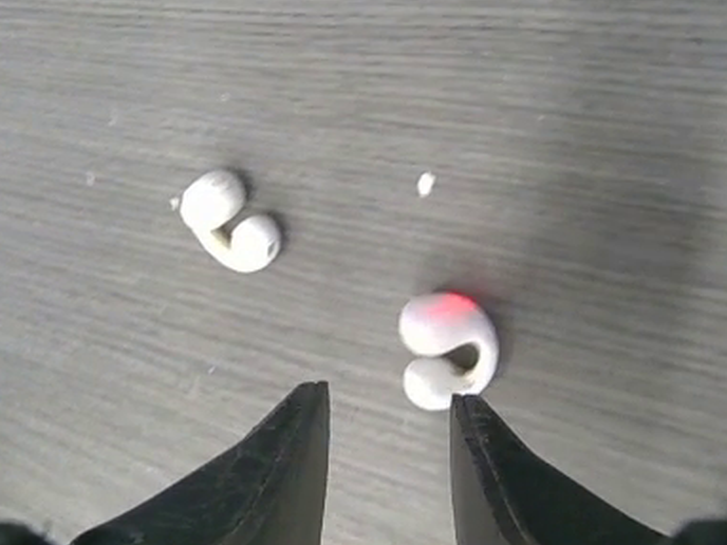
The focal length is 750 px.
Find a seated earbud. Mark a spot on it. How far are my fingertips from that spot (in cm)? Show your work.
Where the fingertips would meet: pixel (385, 415), depth: about 14.9 cm
Seated earbud: pixel (441, 325), depth: about 16.6 cm
Forward = object depth - fingertip depth = 16.6 - 14.9 = 1.7 cm
Right of the fingertips: about 1.2 cm
Down from the fingertips: about -1.8 cm
Straight-line distance = sqrt(forward^2 + right^2 + down^2) = sqrt(1.7^2 + 1.2^2 + (-1.8)^2) = 2.8 cm
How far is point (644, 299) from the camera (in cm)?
15.4
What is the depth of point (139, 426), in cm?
24.4
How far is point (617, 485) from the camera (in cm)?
16.8
